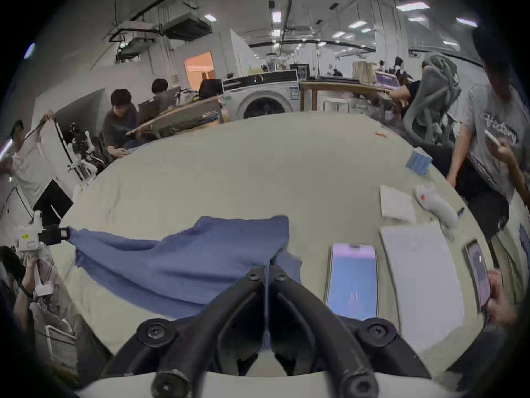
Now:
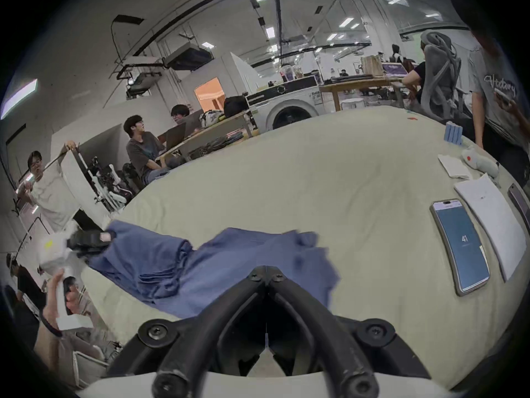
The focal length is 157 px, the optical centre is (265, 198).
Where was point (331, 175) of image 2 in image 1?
[251, 189]
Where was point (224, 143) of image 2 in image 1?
[197, 122]
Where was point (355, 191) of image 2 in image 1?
[262, 212]
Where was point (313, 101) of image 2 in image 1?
[289, 96]
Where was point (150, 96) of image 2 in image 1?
[138, 62]
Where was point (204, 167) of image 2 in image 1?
[163, 152]
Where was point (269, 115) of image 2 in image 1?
[242, 103]
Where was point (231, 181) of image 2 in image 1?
[174, 175]
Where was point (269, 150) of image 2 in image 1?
[220, 145]
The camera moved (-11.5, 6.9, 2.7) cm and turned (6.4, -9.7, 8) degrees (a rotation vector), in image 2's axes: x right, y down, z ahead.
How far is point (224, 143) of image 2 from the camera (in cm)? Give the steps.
In image 1: (197, 122)
Lens distortion: too large to triangulate
Depth by eye ≈ 187.4 cm
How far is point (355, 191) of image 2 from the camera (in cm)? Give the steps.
In image 1: (262, 212)
Lens distortion: too large to triangulate
Depth by eye ≈ 25.8 cm
